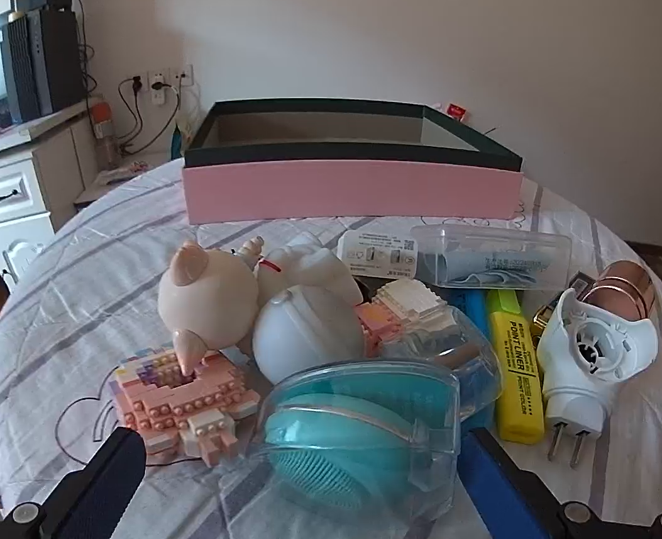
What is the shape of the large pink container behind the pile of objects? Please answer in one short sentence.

The container is rectangular.

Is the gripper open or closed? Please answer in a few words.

The gripper is open.

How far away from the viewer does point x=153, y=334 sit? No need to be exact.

18 centimetres

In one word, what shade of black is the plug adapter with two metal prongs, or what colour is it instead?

White

